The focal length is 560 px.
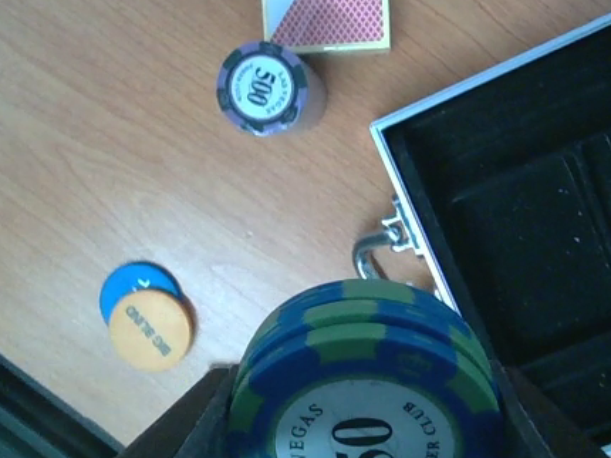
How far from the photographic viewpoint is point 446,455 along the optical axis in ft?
0.20

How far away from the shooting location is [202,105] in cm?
31.4

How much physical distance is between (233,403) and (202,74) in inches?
10.27

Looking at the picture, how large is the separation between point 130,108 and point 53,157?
0.05m

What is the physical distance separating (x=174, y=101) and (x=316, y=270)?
12.4 cm

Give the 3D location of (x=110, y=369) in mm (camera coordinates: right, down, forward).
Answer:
(-116, 83, 349)

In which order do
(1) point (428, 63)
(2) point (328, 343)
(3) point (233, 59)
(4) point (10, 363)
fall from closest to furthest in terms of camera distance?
(2) point (328, 343) → (3) point (233, 59) → (1) point (428, 63) → (4) point (10, 363)

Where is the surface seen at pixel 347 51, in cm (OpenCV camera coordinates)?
(2.2, -9.4, 29.0)

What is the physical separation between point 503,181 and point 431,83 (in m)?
0.07

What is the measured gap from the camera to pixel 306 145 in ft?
1.01

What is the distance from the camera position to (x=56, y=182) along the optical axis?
1.096 feet

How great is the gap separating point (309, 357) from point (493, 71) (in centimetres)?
22.4

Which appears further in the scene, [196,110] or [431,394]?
[196,110]

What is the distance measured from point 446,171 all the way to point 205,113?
0.450ft

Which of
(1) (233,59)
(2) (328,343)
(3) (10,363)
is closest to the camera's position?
(2) (328,343)

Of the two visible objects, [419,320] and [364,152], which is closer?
[419,320]

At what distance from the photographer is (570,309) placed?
0.29m

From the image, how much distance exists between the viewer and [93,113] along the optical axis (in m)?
0.32

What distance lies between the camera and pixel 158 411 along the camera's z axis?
34.9 cm

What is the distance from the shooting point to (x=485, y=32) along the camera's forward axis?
0.28m

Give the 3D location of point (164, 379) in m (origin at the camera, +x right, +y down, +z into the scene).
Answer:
(-0.083, 0.089, 0.345)

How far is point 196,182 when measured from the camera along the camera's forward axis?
1.055ft

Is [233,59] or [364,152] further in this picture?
[364,152]
